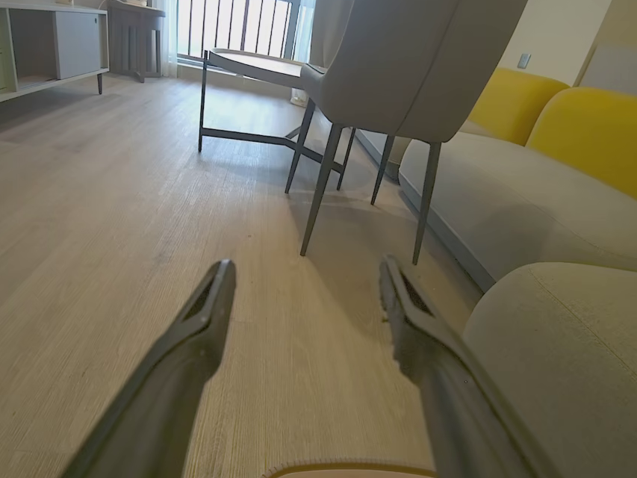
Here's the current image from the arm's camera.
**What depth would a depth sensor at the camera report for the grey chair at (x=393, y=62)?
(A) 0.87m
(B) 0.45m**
A

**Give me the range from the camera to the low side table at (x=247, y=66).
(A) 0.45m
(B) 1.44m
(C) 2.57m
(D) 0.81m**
B

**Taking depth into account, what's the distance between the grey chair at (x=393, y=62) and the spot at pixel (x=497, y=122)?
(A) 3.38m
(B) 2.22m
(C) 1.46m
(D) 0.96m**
C

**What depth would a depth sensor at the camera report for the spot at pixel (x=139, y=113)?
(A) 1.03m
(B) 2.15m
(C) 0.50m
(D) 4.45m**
B

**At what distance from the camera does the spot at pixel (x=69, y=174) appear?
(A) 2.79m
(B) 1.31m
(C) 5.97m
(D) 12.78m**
B

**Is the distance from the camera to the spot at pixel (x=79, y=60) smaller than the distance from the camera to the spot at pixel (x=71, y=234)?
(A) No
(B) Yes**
A

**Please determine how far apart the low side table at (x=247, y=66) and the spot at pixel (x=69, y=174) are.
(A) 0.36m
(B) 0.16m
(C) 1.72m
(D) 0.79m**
D

